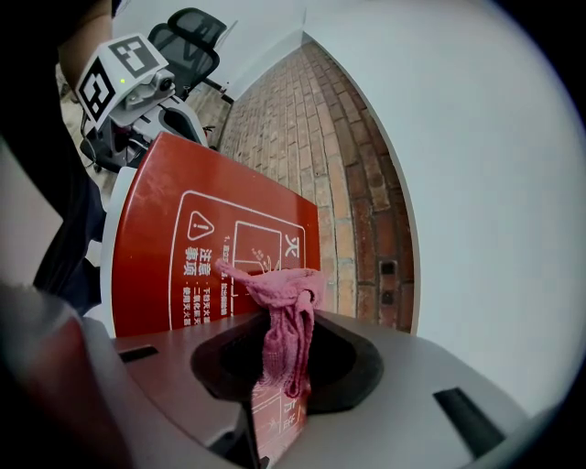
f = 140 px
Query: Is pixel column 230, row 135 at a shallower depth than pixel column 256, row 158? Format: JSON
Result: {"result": false}
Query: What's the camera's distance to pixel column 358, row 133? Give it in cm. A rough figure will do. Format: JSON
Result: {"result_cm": 38}
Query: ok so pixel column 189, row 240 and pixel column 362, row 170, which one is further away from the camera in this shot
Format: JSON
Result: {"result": "pixel column 362, row 170"}
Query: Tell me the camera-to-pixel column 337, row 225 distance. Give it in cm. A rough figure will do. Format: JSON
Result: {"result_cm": 41}
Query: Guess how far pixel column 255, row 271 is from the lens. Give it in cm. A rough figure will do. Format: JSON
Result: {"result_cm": 10}
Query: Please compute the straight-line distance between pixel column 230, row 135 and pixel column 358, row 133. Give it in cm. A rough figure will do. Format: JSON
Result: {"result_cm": 130}
